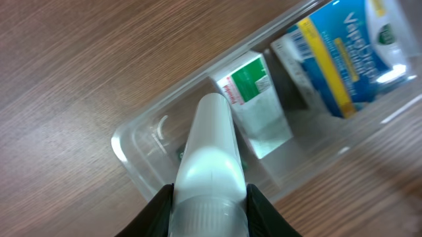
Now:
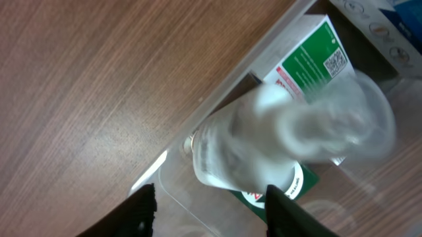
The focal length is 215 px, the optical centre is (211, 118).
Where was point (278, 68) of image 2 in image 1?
[228, 78]
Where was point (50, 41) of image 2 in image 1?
[67, 18]
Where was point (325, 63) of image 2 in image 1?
[256, 82]
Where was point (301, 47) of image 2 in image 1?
[243, 68]
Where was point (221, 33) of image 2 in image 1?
[200, 49]
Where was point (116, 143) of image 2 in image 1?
[97, 110]
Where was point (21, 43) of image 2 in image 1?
[41, 13]
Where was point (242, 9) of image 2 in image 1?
[217, 37]
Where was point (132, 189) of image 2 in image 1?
[100, 151]
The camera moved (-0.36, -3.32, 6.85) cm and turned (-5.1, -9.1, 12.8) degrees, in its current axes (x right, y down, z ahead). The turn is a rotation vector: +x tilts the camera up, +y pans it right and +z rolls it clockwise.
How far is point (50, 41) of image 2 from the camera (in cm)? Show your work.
Match in image 1: (67, 18)
Lens distortion: small
Corrected for the turn = (67, 18) rotated by (5.1, 9.1, -12.8) degrees = (89, 34)
Disparity in x = 89 − 50 = 39 px
Pixels from centre = 89 − 211 = -122 px
Depth = (focal length × move right − pixels from centre × move ahead) ÷ disparity = (215 × (-0.36) − (-122) × 6.85) ÷ 39 = (-77.4 − (-835.7)) ÷ 39 = 758.3 ÷ 39 = 19.4 cm
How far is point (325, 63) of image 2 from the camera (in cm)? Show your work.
Match in image 1: (256, 82)
Lens distortion: small
Corrected for the turn = (256, 82) rotated by (5.1, 9.1, -12.8) degrees = (282, 46)
Disparity in x = 282 − 325 = -43 px
Pixels from centre = 282 − 211 = 71 px
Depth = (focal length × move right − pixels from centre × move ahead) ÷ disparity = (215 × (-0.36) − 71 × 6.85) ÷ (-43) = (-77.4 − 486.35) ÷ (-43) = -563.75 ÷ (-43) = 13.1 cm
